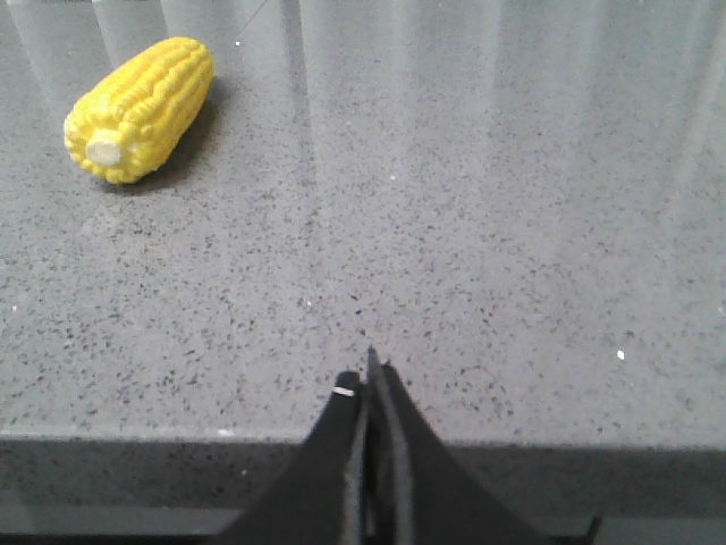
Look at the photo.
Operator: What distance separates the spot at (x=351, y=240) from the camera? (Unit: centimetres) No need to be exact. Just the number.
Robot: 25
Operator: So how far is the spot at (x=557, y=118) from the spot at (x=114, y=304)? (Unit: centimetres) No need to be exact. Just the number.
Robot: 28
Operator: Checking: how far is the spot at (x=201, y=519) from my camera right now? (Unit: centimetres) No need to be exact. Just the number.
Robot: 18
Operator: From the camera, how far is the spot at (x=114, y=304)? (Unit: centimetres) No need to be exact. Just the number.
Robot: 22
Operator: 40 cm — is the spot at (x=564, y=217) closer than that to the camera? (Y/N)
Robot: Y.
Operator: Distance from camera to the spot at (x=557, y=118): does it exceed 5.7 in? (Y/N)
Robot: Y.
